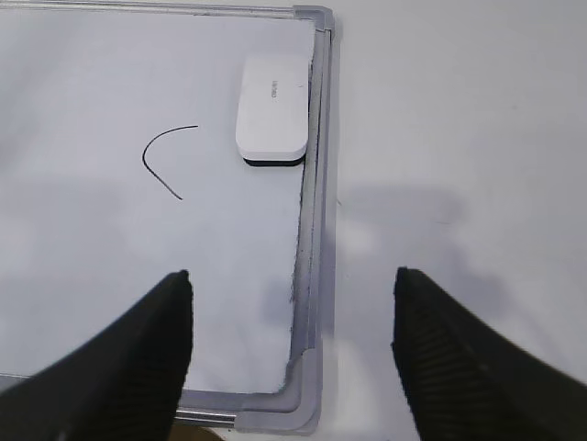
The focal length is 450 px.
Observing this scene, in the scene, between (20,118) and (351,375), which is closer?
(351,375)

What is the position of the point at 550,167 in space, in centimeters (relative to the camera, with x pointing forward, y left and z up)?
(40.4, -22.7, 3.2)

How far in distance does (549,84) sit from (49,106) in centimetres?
50.2

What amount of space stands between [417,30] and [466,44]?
0.056 meters

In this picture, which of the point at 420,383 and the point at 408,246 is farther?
the point at 408,246

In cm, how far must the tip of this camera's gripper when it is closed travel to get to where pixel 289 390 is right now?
18.9

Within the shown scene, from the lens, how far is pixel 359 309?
0.330 metres

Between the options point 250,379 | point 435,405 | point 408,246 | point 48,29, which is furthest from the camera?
point 48,29

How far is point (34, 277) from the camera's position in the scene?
33.7 centimetres

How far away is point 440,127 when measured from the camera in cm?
43.2

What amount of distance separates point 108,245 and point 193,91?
0.182m

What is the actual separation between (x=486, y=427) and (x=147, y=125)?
0.408m

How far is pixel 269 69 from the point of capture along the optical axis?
17.82 inches

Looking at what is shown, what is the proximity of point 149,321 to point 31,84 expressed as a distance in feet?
1.518

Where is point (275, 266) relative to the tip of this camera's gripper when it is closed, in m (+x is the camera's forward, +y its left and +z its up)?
(0.218, 0.014, -0.022)

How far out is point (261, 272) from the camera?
13.25 inches

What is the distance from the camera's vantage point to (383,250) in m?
0.357

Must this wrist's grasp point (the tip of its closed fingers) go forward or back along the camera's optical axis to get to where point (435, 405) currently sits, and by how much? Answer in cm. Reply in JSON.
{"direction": "back", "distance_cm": 2.8}

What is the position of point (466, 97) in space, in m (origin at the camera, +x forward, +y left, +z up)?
(0.455, -0.171, 0.106)

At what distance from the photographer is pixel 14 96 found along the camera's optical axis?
44.8cm

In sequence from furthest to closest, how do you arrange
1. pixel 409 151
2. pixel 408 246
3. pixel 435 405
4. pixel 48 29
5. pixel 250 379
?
pixel 48 29
pixel 409 151
pixel 408 246
pixel 250 379
pixel 435 405

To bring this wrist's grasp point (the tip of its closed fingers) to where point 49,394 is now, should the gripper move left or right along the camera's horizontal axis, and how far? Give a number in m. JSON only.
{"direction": "left", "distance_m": 0.035}

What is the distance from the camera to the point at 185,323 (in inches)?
4.39

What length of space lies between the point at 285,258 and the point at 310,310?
0.150 feet

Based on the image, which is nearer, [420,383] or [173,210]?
[420,383]

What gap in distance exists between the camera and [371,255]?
35.5 cm

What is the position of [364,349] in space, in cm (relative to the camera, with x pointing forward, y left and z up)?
(31.3, -4.8, -10.1)
